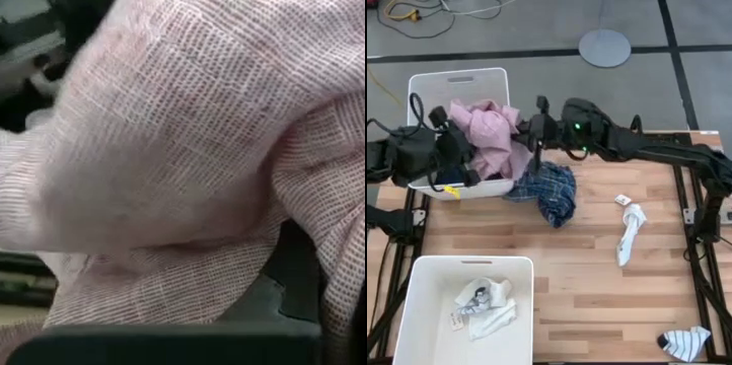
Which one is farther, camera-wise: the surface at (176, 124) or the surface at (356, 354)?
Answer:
The surface at (176, 124)
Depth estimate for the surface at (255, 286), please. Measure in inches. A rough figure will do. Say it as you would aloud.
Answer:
Three inches
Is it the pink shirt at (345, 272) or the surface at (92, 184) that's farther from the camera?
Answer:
The surface at (92, 184)
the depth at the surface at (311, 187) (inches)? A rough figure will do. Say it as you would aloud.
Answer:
Three inches
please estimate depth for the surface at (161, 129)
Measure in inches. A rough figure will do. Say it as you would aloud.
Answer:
Three inches
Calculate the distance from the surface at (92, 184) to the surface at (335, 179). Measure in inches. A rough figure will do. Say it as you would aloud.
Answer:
Two inches
